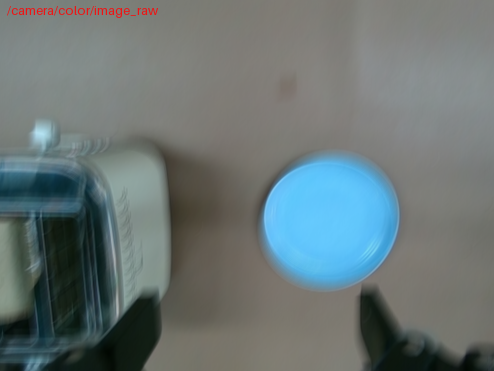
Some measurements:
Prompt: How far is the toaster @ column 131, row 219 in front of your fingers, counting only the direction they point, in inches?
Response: about 8.2 inches

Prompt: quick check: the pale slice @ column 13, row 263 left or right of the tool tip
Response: left

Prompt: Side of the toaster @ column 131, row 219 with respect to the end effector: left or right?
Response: left

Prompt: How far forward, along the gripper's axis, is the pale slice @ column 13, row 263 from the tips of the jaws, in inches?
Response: about 6.5 inches

